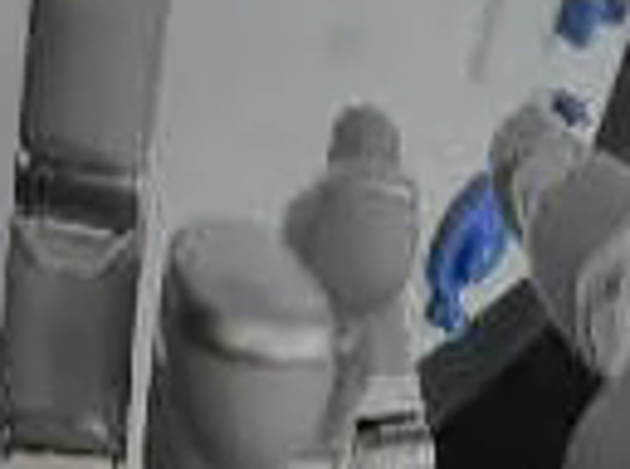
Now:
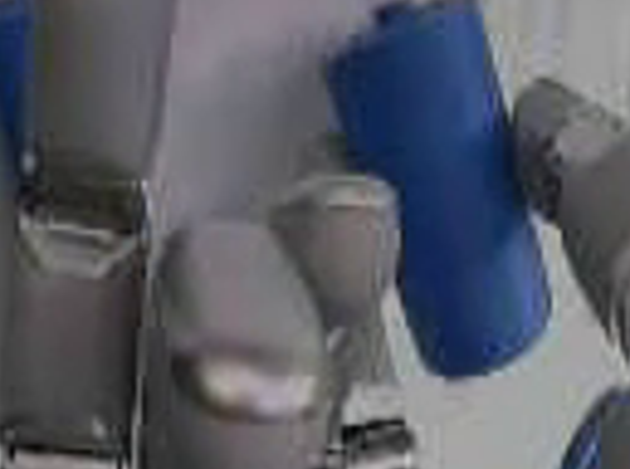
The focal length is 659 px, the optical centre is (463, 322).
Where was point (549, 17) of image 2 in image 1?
out of view
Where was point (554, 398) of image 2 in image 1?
[432, 139]
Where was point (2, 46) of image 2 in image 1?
out of view
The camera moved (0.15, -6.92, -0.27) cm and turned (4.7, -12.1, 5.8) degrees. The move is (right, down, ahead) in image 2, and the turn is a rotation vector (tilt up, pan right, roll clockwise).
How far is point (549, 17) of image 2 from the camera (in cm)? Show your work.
Same point in image 1: out of view, so can't triangulate
Depth: about 18.5 cm
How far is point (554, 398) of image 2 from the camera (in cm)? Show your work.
Same point in image 1: (432, 139)
Lens distortion: too large to triangulate
Depth: about 28.9 cm
